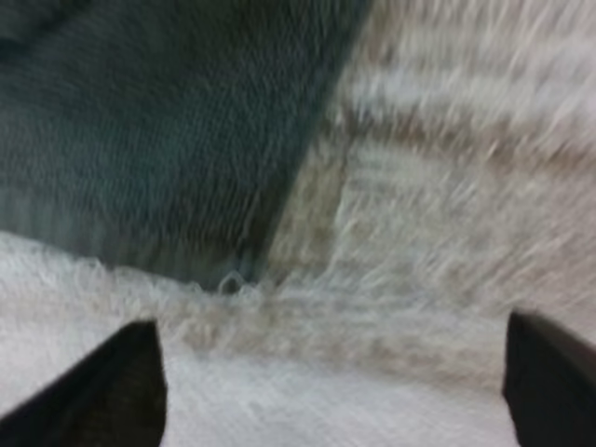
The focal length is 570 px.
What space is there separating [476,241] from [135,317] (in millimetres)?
97

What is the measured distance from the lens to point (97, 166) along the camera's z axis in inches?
6.01

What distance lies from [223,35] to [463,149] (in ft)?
0.224

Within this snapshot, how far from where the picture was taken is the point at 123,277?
15.9cm

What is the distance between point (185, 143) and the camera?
5.94 inches

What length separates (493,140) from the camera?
0.148 m

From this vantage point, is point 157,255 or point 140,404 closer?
point 140,404

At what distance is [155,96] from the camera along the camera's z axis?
0.486ft

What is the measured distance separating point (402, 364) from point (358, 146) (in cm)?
6.1

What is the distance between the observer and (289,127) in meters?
0.149

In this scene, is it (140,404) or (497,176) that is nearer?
(140,404)

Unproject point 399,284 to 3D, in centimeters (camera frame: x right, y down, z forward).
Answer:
(2.6, 1.4, 15.5)

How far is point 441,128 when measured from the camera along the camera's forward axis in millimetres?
148

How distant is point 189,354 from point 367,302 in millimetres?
53

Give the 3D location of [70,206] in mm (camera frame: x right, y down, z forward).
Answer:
(-64, -7, 155)

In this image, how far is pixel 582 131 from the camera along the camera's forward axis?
147mm

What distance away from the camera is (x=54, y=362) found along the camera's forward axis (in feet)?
0.538

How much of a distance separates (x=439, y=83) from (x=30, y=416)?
118 mm

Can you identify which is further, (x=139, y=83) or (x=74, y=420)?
(x=139, y=83)

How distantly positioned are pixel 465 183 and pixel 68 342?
119 millimetres

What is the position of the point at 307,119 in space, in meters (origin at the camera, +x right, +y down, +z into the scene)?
(0.001, -0.030, 0.149)
